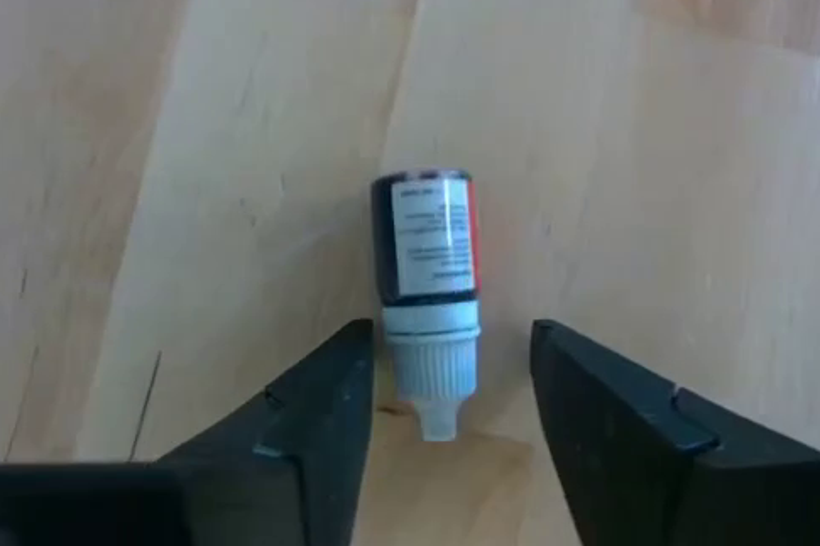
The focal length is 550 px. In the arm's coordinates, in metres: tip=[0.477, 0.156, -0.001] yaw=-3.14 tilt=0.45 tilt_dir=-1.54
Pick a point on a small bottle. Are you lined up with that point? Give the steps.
Small bottle: at (423, 198)
Spot straight below the gripper: (466, 351)
Gap right in the picture ≈ -0.008 m
Gap up in the picture ≈ 0.027 m
Picture right, in the arm's axes = (cos(yaw), sin(yaw)) = (cos(-3.14), sin(-3.14)) = (-1.000, -0.002)
Picture up, in the arm's axes = (-sin(yaw), cos(yaw)) = (0.002, -1.000)
Move = gap right × picture right + gap up × picture up = -0.008 × (-1.000, -0.002) + 0.027 × (0.002, -1.000) = (0.008, -0.027) m
New position = tip + move = (0.477, 0.156) + (0.008, -0.027) = (0.485, 0.129) m
Distance to move = √(0.008² + (-0.027)²) = 0.028 m
Lined up (within 0.02 m)? 0.028 ≥ 0.02, so no
